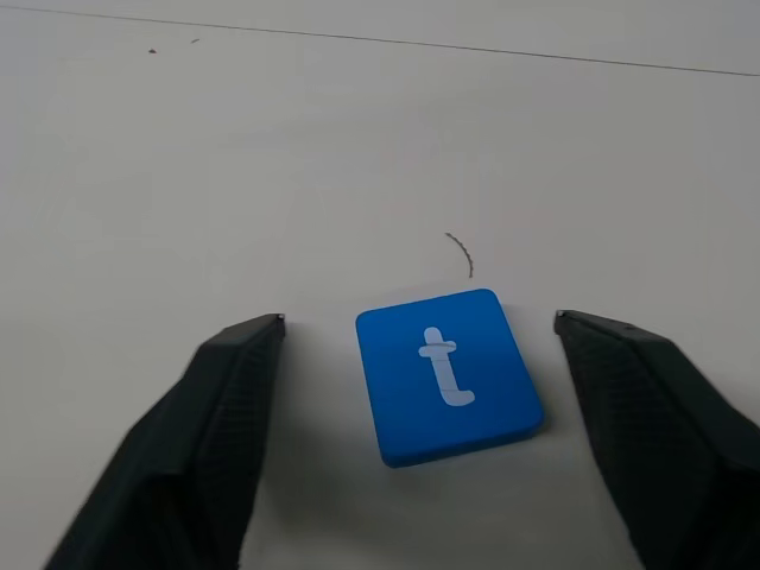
Q1. How wide is the blue letter block from the gripper's point of view? A rough figure will do.
A1. 3 centimetres

Q2. Camera distance of the blue letter block? A rough figure will do.
A2. 10 centimetres

